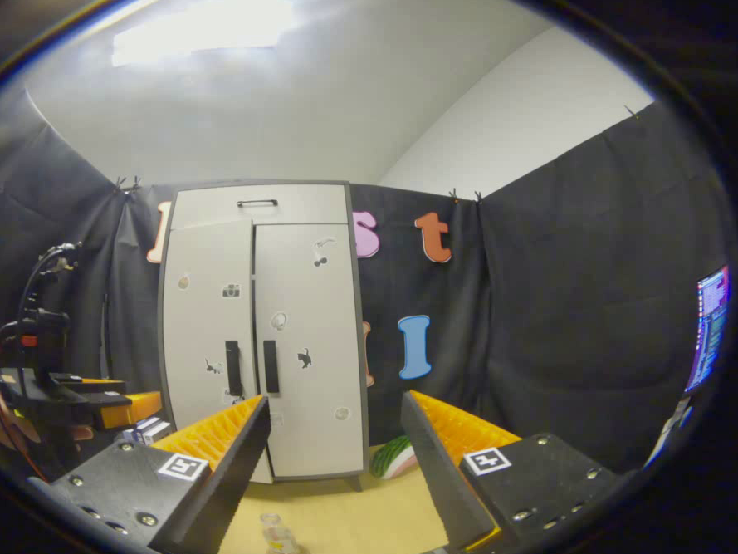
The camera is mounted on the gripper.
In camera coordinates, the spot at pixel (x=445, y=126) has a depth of 1.776 m.
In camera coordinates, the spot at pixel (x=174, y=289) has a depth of 0.490 m.
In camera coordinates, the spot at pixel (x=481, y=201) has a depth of 1.363 m.
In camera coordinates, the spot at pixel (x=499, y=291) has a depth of 1.210 m.
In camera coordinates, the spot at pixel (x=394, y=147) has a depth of 2.314 m.
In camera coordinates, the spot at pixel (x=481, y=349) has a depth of 1.212 m.
